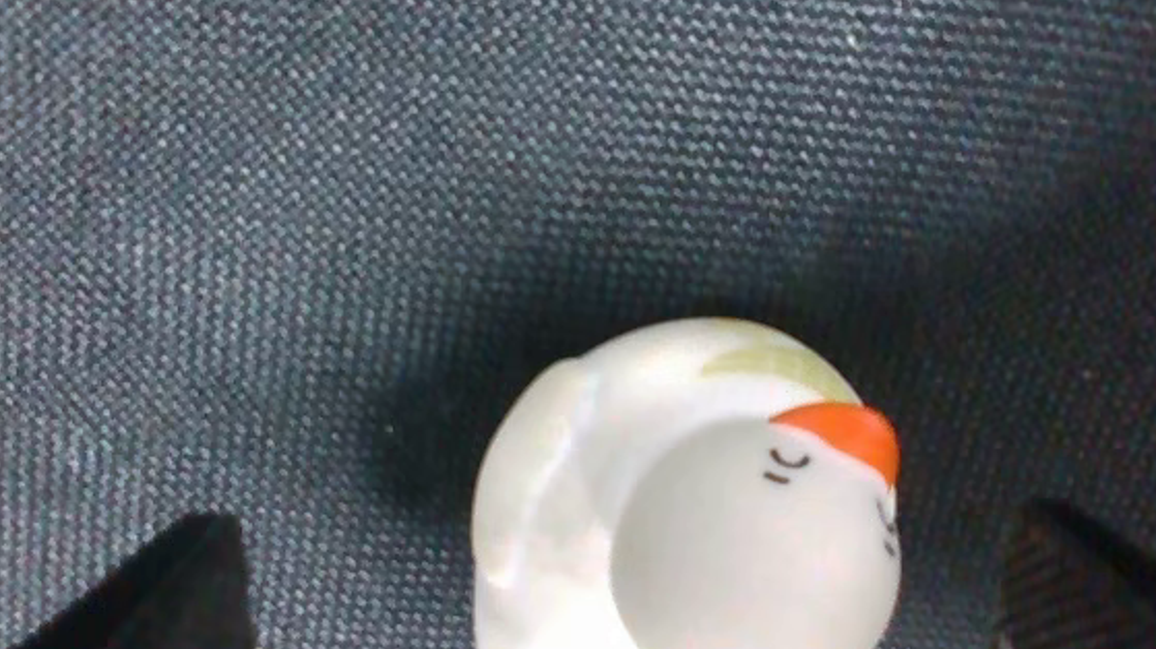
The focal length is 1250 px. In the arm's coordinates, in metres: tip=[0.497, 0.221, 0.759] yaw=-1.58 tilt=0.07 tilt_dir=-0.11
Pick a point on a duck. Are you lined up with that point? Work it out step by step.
Duck: at (685, 554)
Going straight down, the gripper lands at: (617, 596)
Error right in the picture ~ 0.006 m
Error up in the picture ~ 0.008 m
Picture right, in the arm's axes = (cos(yaw), sin(yaw)) = (cos(-1.58), sin(-1.58)) = (-0.009, -1.000)
Picture up, in the arm's axes = (-sin(yaw), cos(yaw)) = (1.000, -0.009)
Move = error right * picture right + error up * picture up = 0.006 * (-0.009, -1.000) + 0.008 * (1.000, -0.009) = (0.008, -0.006) m
New position = tip + move = (0.497, 0.221) + (0.008, -0.006) = (0.505, 0.215) m
Distance to move = sqrt(0.008**2 + (-0.006)**2) = 0.010 m
Lined up (within 0.02 m)? 0.010 < 0.02, so yes
